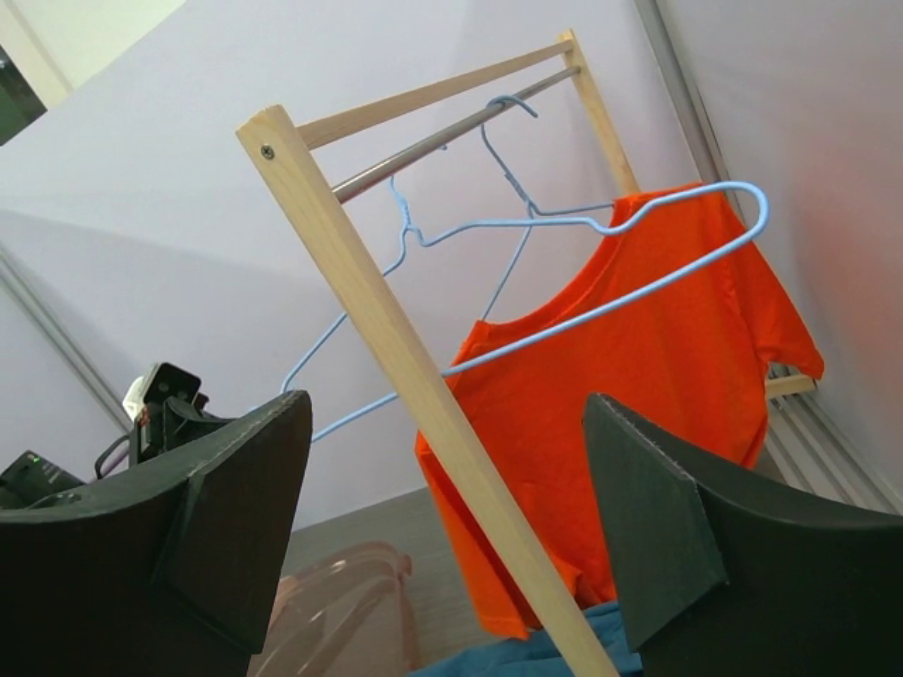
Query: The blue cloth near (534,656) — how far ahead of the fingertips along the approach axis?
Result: 0.5 inches.
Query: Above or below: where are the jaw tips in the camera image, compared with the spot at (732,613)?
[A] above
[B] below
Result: [A]
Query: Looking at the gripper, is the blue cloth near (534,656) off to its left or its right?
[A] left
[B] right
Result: [B]
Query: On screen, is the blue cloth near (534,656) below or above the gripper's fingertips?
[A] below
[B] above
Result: [A]
